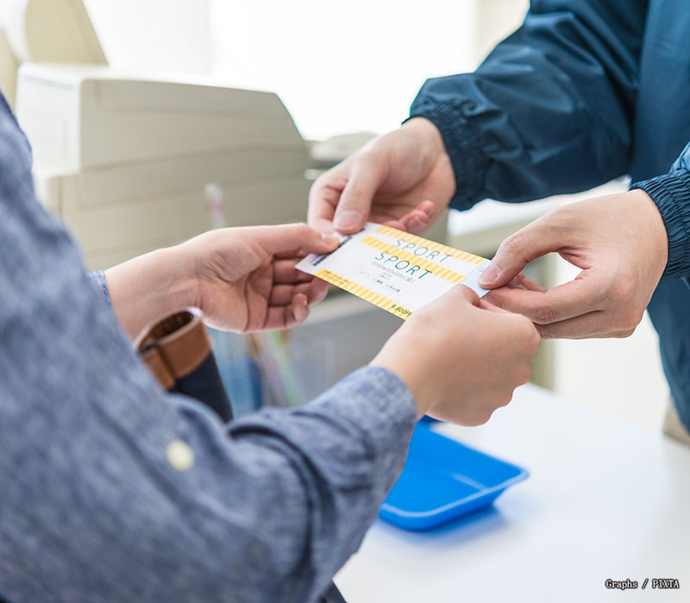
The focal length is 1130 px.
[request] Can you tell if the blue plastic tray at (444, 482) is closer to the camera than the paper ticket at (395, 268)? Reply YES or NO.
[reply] NO
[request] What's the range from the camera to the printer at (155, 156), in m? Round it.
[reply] Roughly 1.11 metres from the viewpoint.
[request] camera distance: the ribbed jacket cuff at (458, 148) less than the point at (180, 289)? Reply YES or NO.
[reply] NO
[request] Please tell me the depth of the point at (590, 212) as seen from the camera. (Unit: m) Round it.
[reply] That's 0.80 metres.
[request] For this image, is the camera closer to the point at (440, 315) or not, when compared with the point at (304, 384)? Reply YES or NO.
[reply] YES
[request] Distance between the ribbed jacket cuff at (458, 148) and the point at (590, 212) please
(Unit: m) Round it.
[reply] approx 0.23 metres
